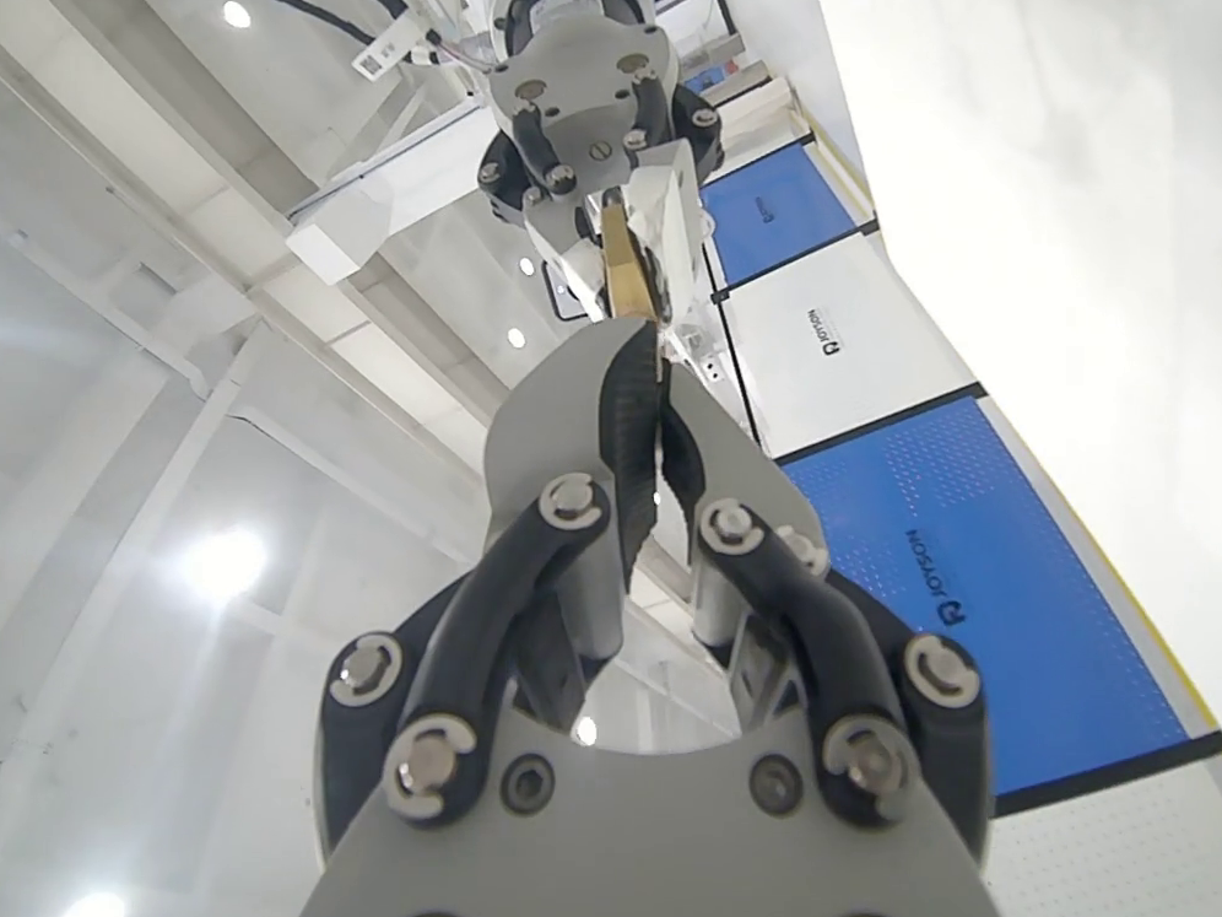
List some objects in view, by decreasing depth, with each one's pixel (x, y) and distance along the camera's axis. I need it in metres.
- blue partition panel: [778, 206]; 4.029 m
- white partition panel: [830, 341]; 3.063 m
- blue partition panel: [929, 512]; 2.274 m

